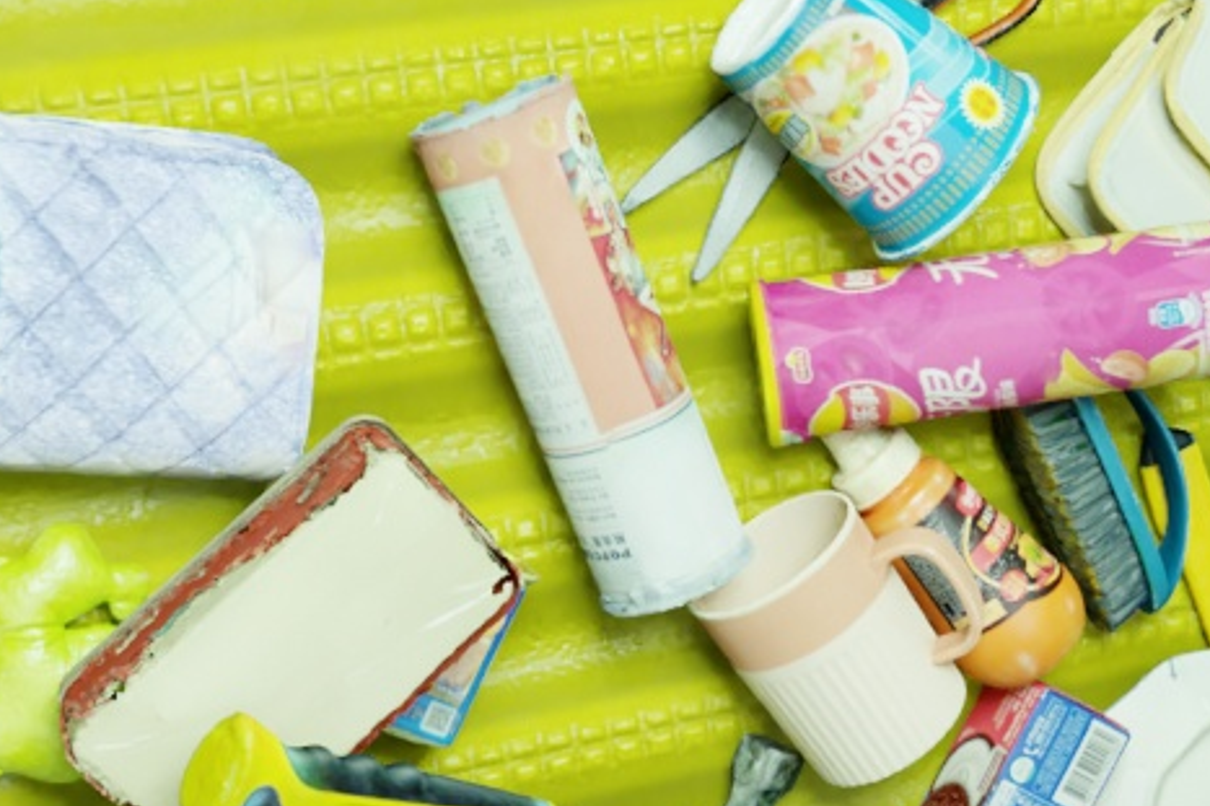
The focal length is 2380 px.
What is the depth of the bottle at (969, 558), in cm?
106.9
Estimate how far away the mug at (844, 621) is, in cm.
103.7
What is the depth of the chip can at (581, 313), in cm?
97.8
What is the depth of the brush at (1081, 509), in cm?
109.2
